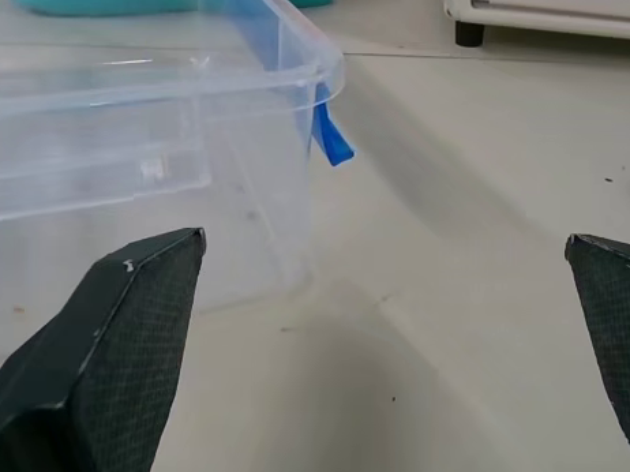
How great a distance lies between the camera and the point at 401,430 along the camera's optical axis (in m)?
0.12

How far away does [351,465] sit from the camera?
11.3 centimetres

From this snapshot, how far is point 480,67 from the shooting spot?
0.957 feet

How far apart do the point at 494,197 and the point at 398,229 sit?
0.04m

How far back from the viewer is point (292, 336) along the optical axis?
141 mm

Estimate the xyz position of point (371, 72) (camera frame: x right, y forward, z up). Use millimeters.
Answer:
(30, 283, 88)

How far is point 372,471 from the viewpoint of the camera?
0.368 ft

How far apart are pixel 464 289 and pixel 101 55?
23.7cm

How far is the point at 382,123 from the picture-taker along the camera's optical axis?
0.777ft

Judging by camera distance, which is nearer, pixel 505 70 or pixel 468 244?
pixel 468 244

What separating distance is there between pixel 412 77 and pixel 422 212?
122mm

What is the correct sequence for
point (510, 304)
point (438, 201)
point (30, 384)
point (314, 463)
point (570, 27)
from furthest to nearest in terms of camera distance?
point (570, 27) → point (438, 201) → point (510, 304) → point (314, 463) → point (30, 384)

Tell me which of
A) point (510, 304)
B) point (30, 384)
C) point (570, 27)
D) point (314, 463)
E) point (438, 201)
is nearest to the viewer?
point (30, 384)

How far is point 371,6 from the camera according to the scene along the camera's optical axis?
1.238ft

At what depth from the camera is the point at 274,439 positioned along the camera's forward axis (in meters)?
0.12

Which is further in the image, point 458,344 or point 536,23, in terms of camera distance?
point 536,23

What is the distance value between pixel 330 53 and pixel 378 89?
15.3 centimetres

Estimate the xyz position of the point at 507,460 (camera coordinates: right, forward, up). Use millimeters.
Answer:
(41, 113, -48)

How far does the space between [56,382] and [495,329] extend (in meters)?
0.11

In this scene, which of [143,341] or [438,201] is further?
[438,201]

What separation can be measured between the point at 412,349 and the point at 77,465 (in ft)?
0.30

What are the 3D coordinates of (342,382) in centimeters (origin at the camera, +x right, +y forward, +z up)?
(0.7, 13.0, -3.5)

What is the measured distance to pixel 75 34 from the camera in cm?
30.7
